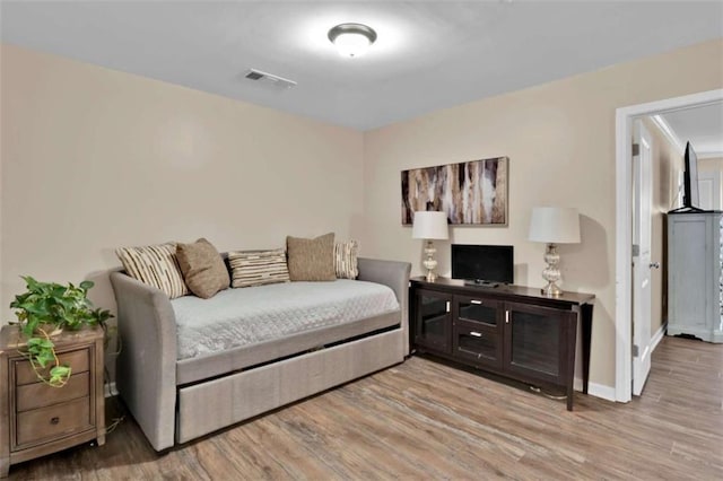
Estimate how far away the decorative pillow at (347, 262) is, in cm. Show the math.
Edge pixels: (346, 241), (347, 279)
Actual size ≈ 35.9 cm
Size in pixels = √((347 - 346)² + (279 - 241)²) = 38 px
Focal length ≈ 380 px
Distance = focal length × actual size / size in pixels = 380 × 35.9 / 38 = 359.0 cm
